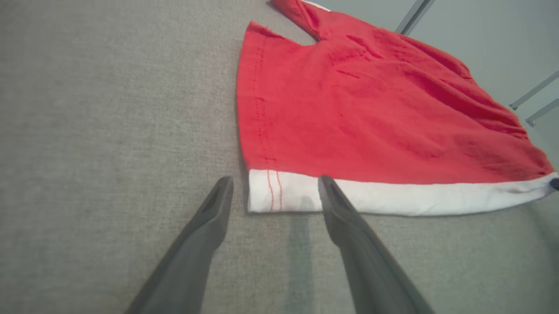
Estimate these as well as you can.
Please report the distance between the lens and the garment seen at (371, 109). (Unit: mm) Approx. 184 millimetres.
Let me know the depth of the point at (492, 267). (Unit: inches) Approx. 5.8 inches.
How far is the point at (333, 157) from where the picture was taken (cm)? Approx. 14.3 centimetres.
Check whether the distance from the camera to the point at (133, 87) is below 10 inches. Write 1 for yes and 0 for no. 1
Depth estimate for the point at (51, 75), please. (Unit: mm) Approx. 111 millimetres.
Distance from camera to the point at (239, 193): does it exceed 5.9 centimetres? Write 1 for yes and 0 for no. 1
